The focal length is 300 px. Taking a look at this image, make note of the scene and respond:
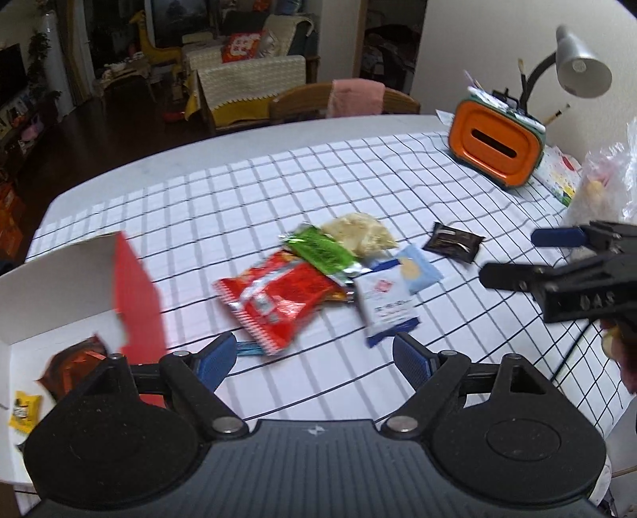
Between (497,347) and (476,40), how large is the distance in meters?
1.07

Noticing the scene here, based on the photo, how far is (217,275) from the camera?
0.34 metres

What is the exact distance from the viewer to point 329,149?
0.53 m

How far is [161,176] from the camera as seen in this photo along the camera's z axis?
1.535 feet

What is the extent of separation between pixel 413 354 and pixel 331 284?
19.9 centimetres

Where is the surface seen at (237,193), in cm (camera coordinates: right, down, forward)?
(-11.8, -11.3, 44.0)

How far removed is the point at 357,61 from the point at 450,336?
7.539 ft

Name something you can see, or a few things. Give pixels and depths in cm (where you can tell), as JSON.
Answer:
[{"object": "desk", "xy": [247, 187], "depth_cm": 44.8}, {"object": "dark packet", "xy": [454, 241], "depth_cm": 36.5}, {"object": "brown packet", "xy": [71, 364], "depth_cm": 19.1}, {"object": "grey lamp", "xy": [583, 69]}]

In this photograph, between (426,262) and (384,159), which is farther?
(384,159)

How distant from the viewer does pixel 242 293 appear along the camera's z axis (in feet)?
0.96

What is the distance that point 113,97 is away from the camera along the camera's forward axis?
2589mm

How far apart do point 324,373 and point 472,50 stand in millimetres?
1164

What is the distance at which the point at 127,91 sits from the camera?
263.0 centimetres

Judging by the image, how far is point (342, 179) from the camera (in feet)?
1.55

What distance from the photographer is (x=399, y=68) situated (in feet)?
8.96

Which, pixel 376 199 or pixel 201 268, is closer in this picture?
pixel 201 268

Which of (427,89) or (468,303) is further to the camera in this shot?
(427,89)

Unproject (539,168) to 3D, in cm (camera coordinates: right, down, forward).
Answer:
(55.6, -24.2, 55.3)
